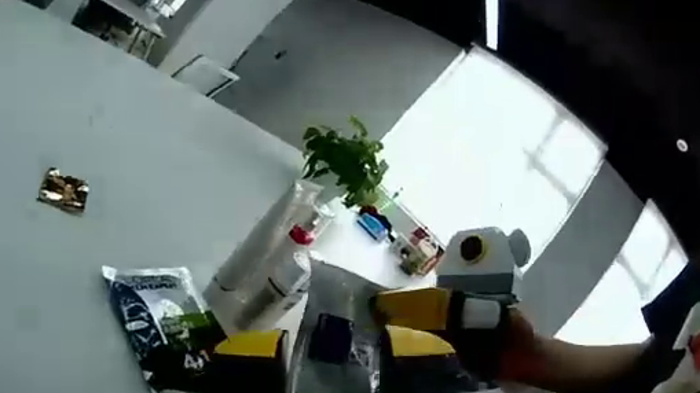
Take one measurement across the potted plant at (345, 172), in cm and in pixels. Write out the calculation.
True size ~ 31.0 cm
Endpoints: (336, 130), (353, 205)
Size in pixels = sqrt((353 - 336)**2 + (205 - 130)**2) = 77 px
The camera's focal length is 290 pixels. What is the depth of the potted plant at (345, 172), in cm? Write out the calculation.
Distance from the camera = focal length * true size / size in pixels = 290 * 31.0 / 77 = 116.8 cm
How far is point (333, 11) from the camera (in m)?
3.15
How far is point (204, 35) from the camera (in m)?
2.33
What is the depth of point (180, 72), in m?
1.04
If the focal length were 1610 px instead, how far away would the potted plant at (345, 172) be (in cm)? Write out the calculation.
Distance from the camera = focal length * true size / size in pixels = 1610 * 31.0 / 77 = 648.2 cm
